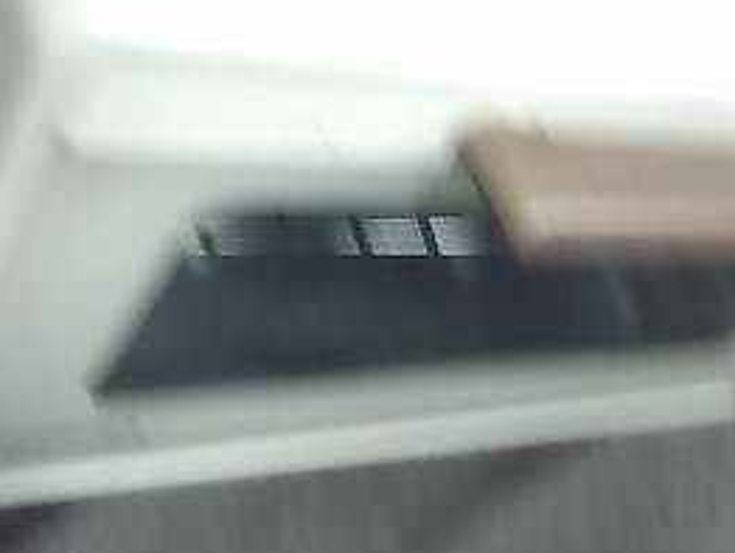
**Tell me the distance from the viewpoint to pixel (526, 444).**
17.8 inches

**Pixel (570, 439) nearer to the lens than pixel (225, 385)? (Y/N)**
N

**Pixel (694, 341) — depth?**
17.2 inches

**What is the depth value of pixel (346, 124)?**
9.0 inches

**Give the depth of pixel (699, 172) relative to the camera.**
10.2 inches

